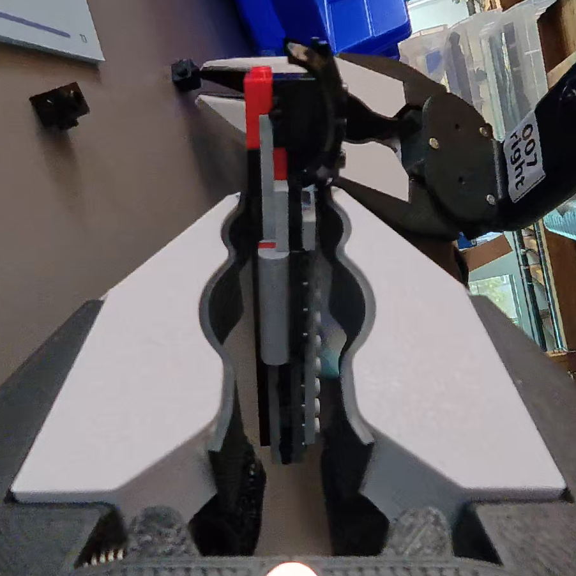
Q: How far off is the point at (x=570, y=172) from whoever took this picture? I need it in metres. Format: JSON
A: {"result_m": 0.223}
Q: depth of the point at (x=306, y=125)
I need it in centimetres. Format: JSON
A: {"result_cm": 12.4}
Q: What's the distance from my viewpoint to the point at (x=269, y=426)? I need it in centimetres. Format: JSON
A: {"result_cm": 15.8}
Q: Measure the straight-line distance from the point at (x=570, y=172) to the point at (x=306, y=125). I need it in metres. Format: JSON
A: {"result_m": 0.156}
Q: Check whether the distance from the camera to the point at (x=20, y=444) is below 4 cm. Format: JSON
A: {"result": false}
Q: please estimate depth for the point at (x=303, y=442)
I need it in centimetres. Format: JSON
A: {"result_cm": 15.8}
